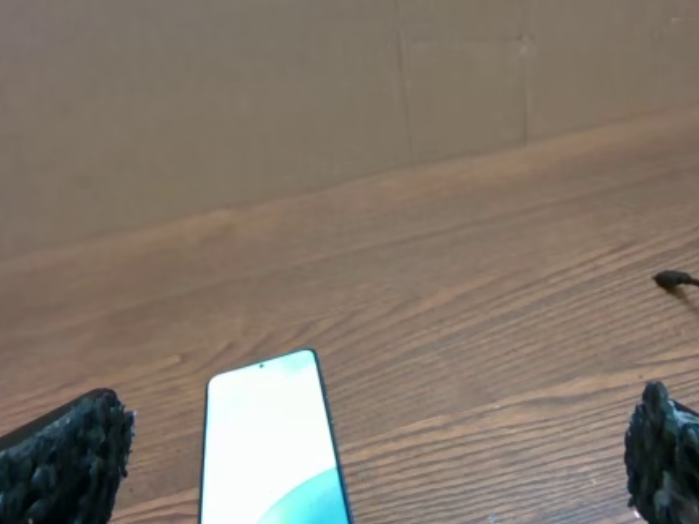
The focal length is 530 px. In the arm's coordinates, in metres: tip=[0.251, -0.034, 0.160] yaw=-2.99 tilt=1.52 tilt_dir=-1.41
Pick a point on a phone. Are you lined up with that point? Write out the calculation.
Phone: at (273, 472)
Going straight down, the gripper lands: below the picture
Error right in the picture ≈ -0.083 m
Error up in the picture ≈ 0.116 m
Picture right, in the arm's axes = (cos(yaw), sin(yaw)) = (cos(-2.99), sin(-2.99)) = (-0.989, -0.151)
Picture up, in the arm's axes = (-sin(yaw), cos(yaw)) = (0.151, -0.989)
Move = error right · picture right + error up · picture up = -0.083 · (-0.989, -0.151) + 0.116 · (0.151, -0.989) = (0.100, -0.102) m
Target = tip + move = (0.251, -0.034) + (0.100, -0.102) = (0.351, -0.136) m
Distance to move = √(0.100² + (-0.102)²) = 0.143 m
Lined up (within 0.02 m)? 0.143 ≥ 0.02, so no
